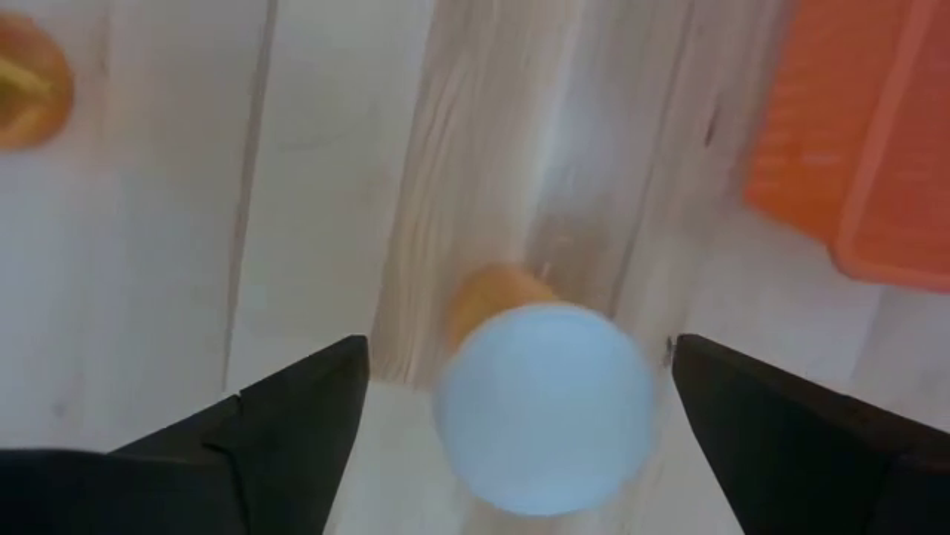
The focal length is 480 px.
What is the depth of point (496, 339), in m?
0.09
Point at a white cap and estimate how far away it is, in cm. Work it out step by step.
Pixel: (545, 391)
Edges: (435, 410), (650, 410)
Size in the image = 650 − 435 = 215 px
Real size ≈ 4.3 cm
Distance from the camera = focal length × real size / size in the image = 480 × 4.3 / 215 = 9.6 cm
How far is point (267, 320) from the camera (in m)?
0.15
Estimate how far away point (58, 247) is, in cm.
14.3
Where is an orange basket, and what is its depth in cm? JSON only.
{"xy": [849, 173], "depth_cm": 10.4}
